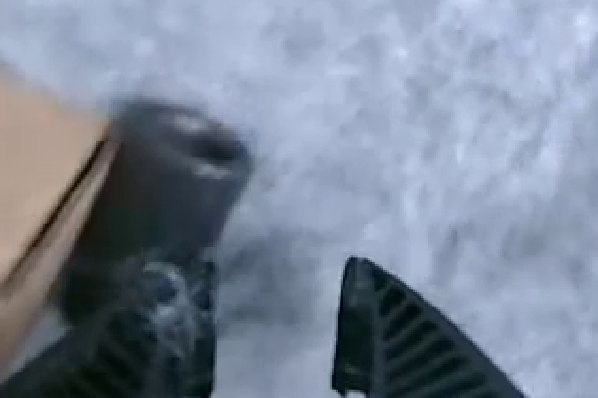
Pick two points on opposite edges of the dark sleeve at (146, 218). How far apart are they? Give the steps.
Real size ≈ 2.0 cm
Edges: (96, 203), (217, 241)
Apparent size = √((217 − 96)² + (241 − 203)²) = 127 px
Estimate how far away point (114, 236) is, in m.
0.12
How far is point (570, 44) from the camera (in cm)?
11.9
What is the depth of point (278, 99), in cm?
12.6
